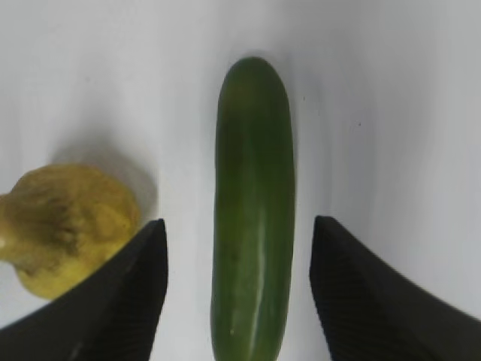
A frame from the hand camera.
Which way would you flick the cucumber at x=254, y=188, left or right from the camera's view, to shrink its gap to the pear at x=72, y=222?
Left.

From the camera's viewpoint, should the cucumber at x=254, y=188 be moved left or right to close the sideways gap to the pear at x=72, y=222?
Left.

